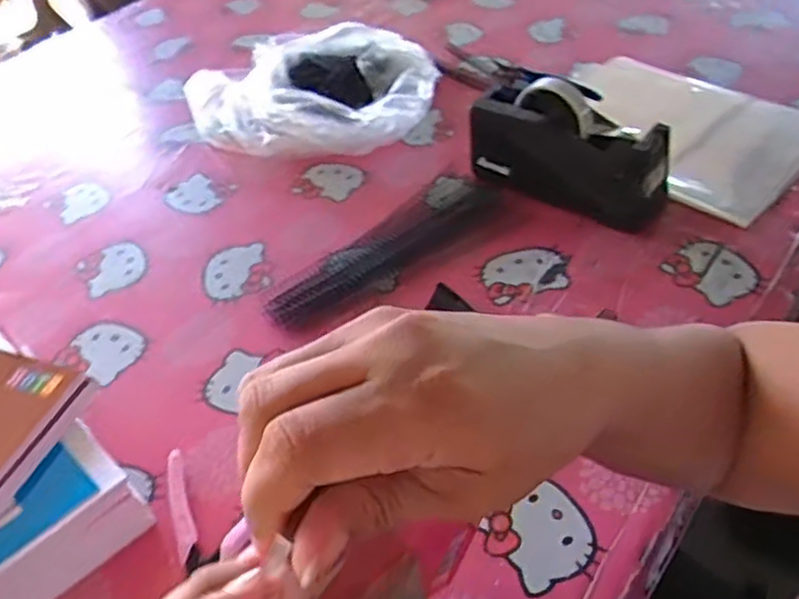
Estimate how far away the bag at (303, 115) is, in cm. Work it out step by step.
Opposite edges: (193, 122), (440, 72)
True size ~ 33.0 cm
Apparent size = sqrt((440 - 193)**2 + (122 - 72)**2) = 252 px
Focal length ~ 710 px
Depth = focal length * true size / apparent size = 710 * 33.0 / 252 = 93.0 cm
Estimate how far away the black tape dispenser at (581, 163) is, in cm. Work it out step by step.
Opposite edges: (470, 110), (666, 183)
True size ~ 21.7 cm
Apparent size = sqrt((666 - 470)**2 + (183 - 110)**2) = 209 px
Depth = focal length * true size / apparent size = 710 * 21.7 / 209 = 73.7 cm
